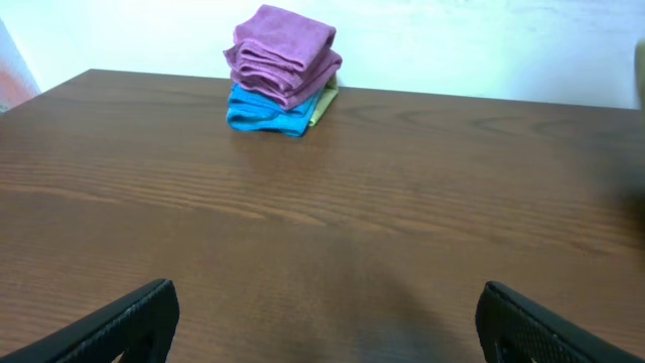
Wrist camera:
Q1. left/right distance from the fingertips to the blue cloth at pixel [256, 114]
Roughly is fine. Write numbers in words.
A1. Four inches left.

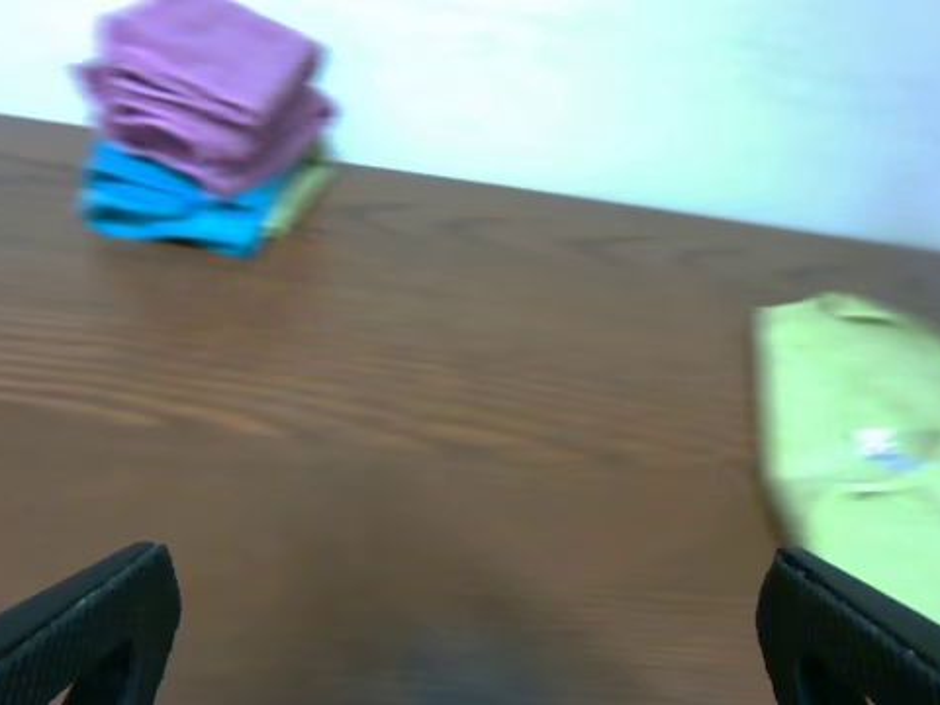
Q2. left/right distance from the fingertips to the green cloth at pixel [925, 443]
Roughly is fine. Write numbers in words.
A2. Twelve inches right.

